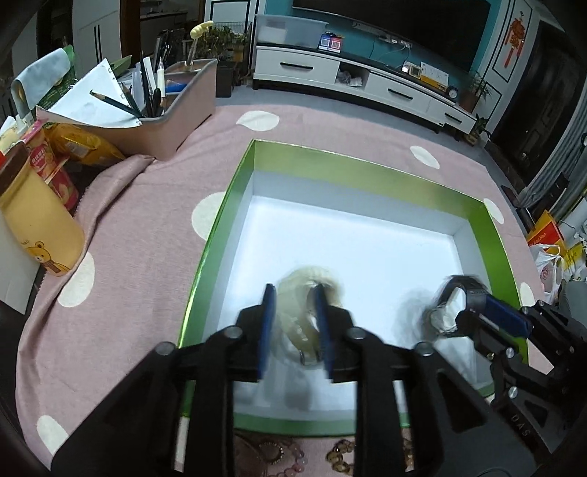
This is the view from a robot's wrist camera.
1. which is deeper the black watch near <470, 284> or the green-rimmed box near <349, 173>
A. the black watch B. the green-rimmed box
B
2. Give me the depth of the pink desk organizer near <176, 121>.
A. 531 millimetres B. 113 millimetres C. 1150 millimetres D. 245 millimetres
D
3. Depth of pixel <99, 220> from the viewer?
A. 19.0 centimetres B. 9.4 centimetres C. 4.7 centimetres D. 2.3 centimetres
A
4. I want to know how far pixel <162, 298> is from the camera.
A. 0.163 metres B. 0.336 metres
A
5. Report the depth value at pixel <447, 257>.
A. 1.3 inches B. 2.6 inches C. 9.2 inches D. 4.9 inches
C
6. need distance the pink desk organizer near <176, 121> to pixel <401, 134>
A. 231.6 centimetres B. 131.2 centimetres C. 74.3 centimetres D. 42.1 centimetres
D
